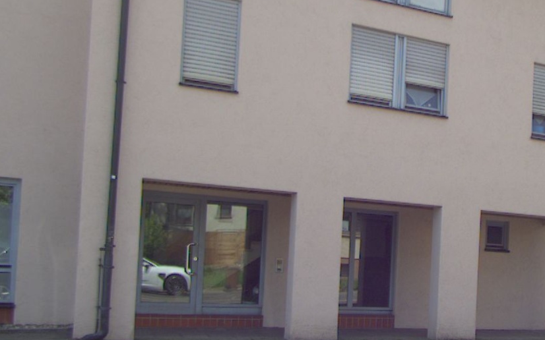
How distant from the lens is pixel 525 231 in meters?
13.3

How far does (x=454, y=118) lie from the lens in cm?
1110

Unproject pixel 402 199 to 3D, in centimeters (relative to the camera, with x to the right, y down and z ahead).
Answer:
(225, 47, 1104)

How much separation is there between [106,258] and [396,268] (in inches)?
223

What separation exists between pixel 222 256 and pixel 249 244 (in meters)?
0.90

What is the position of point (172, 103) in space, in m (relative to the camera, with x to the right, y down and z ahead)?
(-1.39, -0.90, 9.88)

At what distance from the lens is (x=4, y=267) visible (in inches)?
426

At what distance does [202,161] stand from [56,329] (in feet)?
10.5

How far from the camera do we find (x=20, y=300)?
10.8 meters

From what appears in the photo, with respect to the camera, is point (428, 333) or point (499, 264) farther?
point (499, 264)

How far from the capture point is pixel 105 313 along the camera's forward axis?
30.3ft

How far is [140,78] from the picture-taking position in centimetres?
980

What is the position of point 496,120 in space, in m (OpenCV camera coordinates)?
(3.99, -0.89, 11.32)

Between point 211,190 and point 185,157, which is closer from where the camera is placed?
point 185,157

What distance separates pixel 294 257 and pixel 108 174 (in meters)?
2.90

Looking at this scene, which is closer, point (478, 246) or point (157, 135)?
point (157, 135)

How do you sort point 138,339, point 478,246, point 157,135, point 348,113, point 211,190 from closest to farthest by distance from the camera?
point 138,339
point 157,135
point 348,113
point 211,190
point 478,246

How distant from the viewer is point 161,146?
9.79 metres

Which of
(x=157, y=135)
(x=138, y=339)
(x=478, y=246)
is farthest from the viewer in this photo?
(x=478, y=246)

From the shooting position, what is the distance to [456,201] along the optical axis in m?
11.0

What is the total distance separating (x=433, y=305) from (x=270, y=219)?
129 inches

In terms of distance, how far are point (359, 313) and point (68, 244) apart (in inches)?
203

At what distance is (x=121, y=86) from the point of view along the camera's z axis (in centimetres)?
972
